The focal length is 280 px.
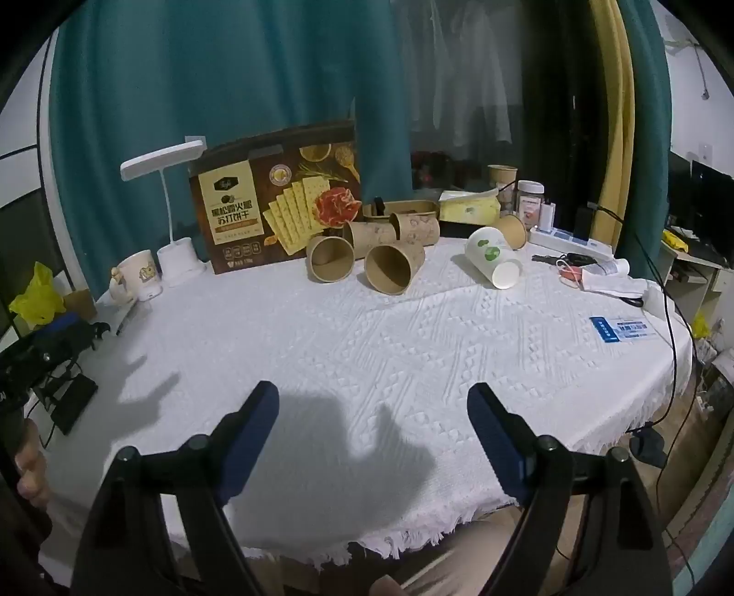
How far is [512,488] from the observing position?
6.3cm

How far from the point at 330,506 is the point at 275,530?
0.158 feet

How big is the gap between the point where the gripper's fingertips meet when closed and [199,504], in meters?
0.095

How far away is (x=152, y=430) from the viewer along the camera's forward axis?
0.216 meters

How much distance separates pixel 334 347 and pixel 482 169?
119.2 centimetres

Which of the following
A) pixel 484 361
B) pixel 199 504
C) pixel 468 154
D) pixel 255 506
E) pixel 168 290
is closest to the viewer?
pixel 199 504

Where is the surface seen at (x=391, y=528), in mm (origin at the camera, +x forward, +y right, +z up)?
(159, 14, -162)

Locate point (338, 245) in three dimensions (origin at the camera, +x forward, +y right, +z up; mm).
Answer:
(451, -55, 100)

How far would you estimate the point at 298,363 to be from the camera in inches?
11.96

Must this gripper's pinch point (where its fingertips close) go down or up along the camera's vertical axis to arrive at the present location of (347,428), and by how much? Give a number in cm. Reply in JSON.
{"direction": "down", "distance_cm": 7.0}

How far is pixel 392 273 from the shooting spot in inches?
16.55

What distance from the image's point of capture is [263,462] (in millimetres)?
201

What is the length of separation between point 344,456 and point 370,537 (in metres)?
0.073

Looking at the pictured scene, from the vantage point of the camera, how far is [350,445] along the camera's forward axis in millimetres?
216

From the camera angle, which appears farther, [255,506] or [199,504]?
[255,506]

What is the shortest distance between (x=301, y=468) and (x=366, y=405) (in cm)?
8.4

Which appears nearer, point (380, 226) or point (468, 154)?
point (380, 226)

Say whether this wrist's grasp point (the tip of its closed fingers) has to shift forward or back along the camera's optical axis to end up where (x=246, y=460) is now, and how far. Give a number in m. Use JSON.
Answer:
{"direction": "back", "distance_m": 0.057}

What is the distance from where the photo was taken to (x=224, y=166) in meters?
0.424

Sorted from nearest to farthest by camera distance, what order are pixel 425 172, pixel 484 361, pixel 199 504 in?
pixel 199 504 < pixel 484 361 < pixel 425 172

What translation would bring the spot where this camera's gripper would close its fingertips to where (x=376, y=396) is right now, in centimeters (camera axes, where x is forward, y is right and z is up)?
(13.0, 0.4, -4.8)

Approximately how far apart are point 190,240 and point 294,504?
602 mm

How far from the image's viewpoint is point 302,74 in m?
0.450

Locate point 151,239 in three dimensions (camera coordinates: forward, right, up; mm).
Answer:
(544, -564, 173)

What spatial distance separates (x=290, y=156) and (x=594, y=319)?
1.834 ft

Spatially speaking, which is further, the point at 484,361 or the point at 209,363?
the point at 209,363

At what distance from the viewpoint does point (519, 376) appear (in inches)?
10.04
